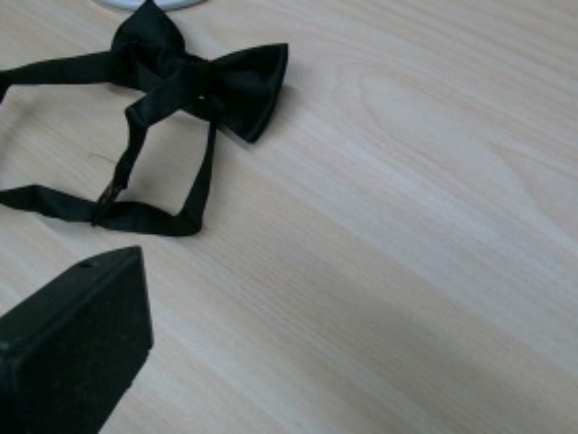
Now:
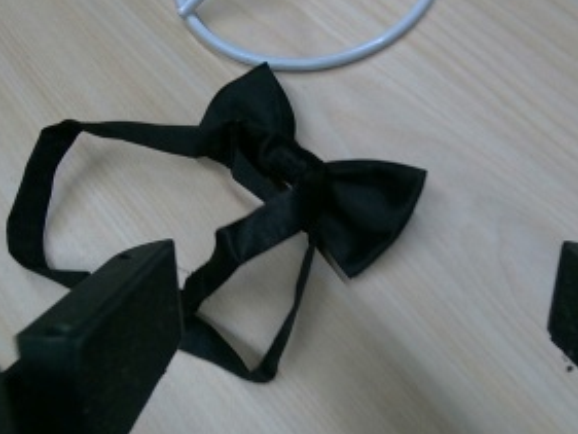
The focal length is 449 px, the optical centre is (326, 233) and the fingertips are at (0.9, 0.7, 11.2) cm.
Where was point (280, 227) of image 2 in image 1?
[174, 98]
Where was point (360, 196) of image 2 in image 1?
[240, 77]
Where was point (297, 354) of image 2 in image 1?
[218, 210]
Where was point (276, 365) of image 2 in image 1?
[200, 219]
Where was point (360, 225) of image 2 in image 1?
[245, 96]
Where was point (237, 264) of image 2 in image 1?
[145, 129]
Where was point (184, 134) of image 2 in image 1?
[93, 62]
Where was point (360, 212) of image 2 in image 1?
[242, 87]
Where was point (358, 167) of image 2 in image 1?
[236, 57]
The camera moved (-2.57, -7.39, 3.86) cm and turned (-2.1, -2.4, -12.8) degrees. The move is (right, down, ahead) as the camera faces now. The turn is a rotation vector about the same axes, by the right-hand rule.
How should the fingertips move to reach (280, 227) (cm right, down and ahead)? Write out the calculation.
In image 1: (174, 98)
Lens distortion: small
Corrected for the turn = (174, 98) rotated by (2.1, 2.4, 12.8) degrees = (228, 53)
Disparity in y = 53 - 227 = -174 px
Pixels from centre = 53 - 233 = -180 px
Depth = (focal length * move down - pixels from centre * move ahead) / disparity = (449 * (-7.39) - (-180) * 3.86) / (-174) = (-3318.11 - (-694.8)) / (-174) = -2623.31 / (-174) = 15.1 cm
Right of the camera = (x - centre x) * depth / focal length = (280 - 326) * 15.1 / 449 = -1.5 cm
Down from the camera = (y - centre y) * depth / focal length = (227 - 233) * 15.1 / 449 = -0.2 cm
From the fingertips = (right, down, depth) - fingertips = (-1.5, -0.2, 15.1) - (0.9, 0.7, 11.2) = (-2.4, -0.9, 3.9) cm
Would closing now pinch that exact spot? no
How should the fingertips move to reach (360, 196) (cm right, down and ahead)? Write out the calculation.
In image 1: (240, 77)
Lens distortion: small
Corrected for the turn = (240, 77) rotated by (2.1, 2.4, 12.8) degrees = (297, 46)
Disparity in y = 46 - 196 = -150 px
Pixels from centre = 46 - 233 = -187 px
Depth = (focal length * move down - pixels from centre * move ahead) / disparity = (449 * (-7.39) - (-187) * 3.86) / (-150) = (-3318.11 - (-721.82)) / (-150) = -2596.29 / (-150) = 17.3 cm
Right of the camera = (x - centre x) * depth / focal length = (360 - 326) * 17.3 / 449 = 1.3 cm
Down from the camera = (y - centre y) * depth / focal length = (196 - 233) * 17.3 / 449 = -1.4 cm
From the fingertips = (right, down, depth) - fingertips = (1.3, -1.4, 17.3) - (0.9, 0.7, 11.2) = (0.4, -2.1, 6.1) cm
Would closing now pinch that exact spot? no
